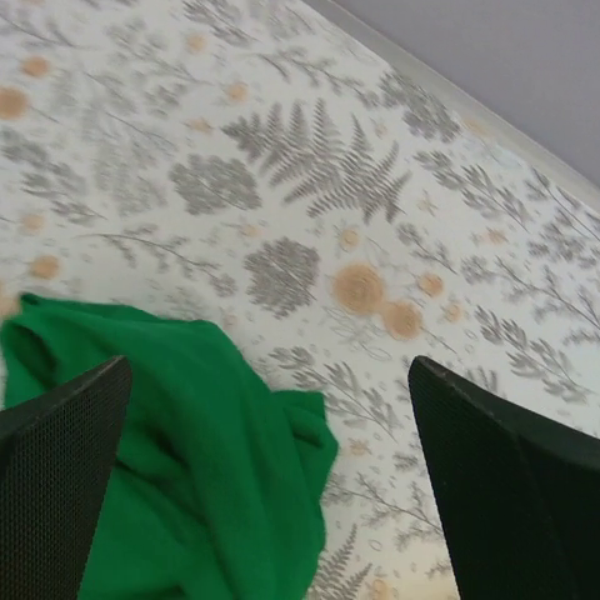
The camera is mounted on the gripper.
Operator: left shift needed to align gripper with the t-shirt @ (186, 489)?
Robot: Yep
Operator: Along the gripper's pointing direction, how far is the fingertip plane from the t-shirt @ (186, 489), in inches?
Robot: ~1 in
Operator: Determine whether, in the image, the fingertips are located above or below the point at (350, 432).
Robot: Above
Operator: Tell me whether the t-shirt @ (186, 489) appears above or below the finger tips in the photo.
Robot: Below
